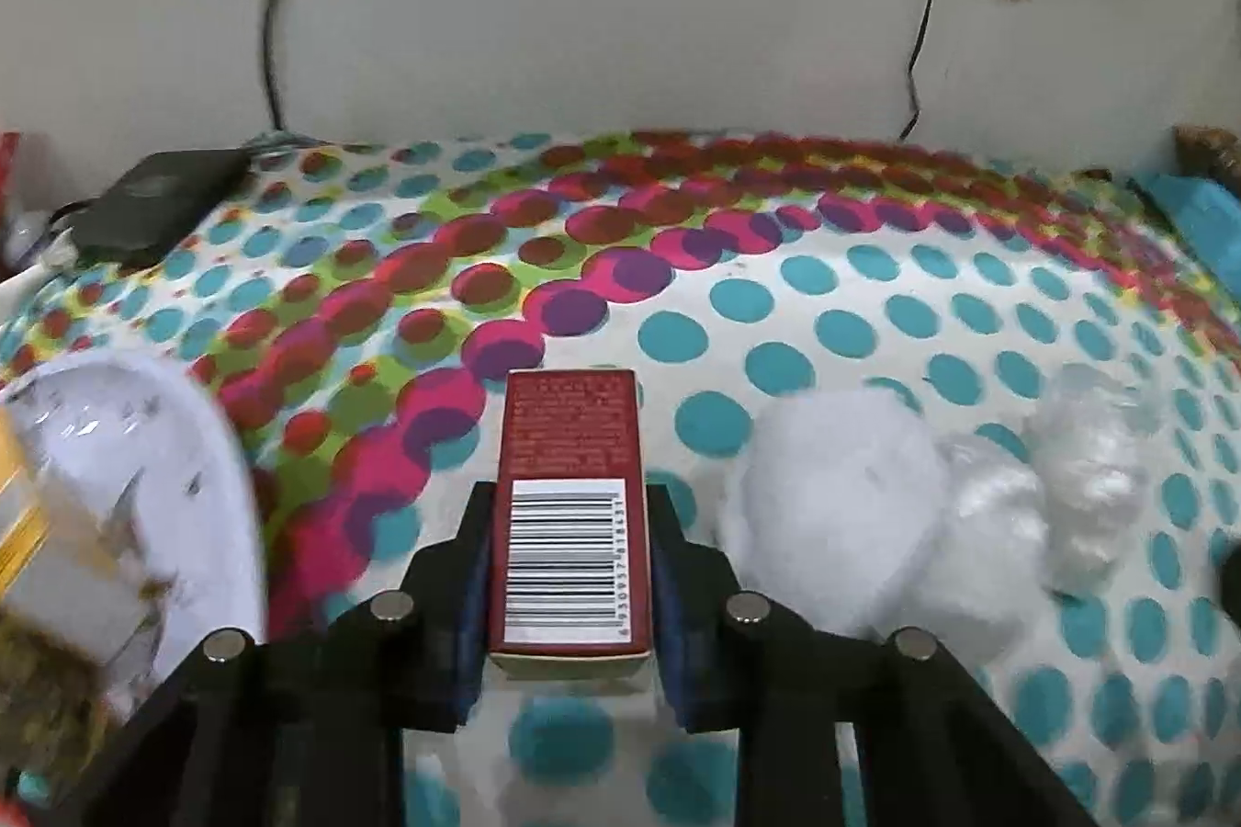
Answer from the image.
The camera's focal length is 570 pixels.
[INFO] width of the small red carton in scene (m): 0.029
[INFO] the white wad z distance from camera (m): 0.106
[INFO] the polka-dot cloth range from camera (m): 0.195
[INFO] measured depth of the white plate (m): 0.143
